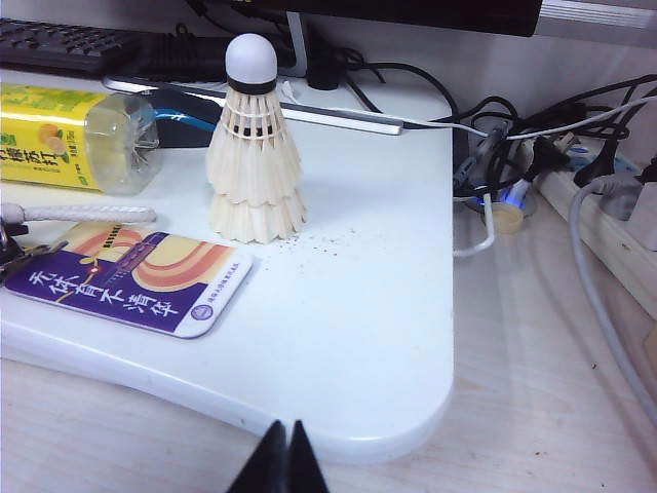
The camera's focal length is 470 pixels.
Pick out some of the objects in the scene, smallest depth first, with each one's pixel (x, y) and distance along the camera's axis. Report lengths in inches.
purple card: [176, 286]; 9.5 in
white cord lanyard: [9, 213]; 9.5 in
white feather shuttlecock: [253, 161]; 10.3 in
yellow labeled plastic bottle: [106, 143]; 11.5 in
white power strip: [634, 266]; 13.8 in
black cable: [498, 160]; 17.8 in
black keyboard: [89, 49]; 19.3 in
black cable: [436, 83]; 20.4 in
black cable: [512, 114]; 20.7 in

